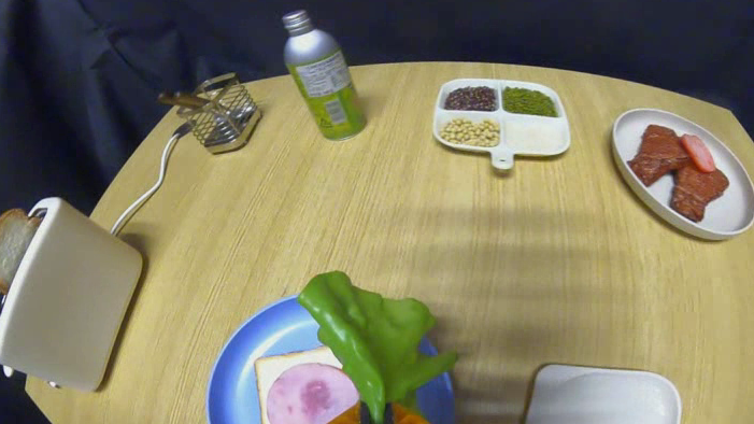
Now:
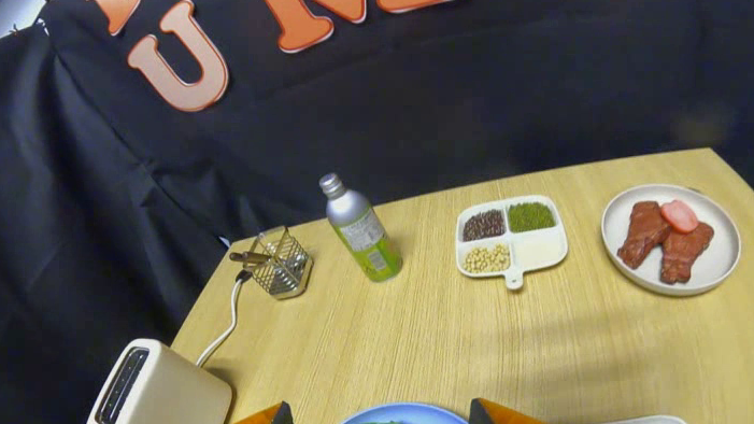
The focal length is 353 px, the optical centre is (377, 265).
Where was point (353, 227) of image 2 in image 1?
[313, 67]
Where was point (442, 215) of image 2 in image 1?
[423, 82]
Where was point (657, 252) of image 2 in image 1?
[669, 180]
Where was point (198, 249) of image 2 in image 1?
[144, 110]
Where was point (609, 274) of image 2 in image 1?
[612, 185]
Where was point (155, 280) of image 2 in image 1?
[93, 144]
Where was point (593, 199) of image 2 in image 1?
[602, 107]
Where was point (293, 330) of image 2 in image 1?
[223, 189]
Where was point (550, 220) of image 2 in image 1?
[551, 110]
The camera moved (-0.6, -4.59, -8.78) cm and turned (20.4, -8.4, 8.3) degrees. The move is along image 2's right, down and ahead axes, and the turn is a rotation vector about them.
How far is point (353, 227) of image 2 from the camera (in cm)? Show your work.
Match in image 1: (313, 67)
Lens distortion: too large to triangulate
Depth: about 49.3 cm
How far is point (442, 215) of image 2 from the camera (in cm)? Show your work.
Match in image 1: (423, 82)
Lens distortion: too large to triangulate
Depth: about 63.8 cm
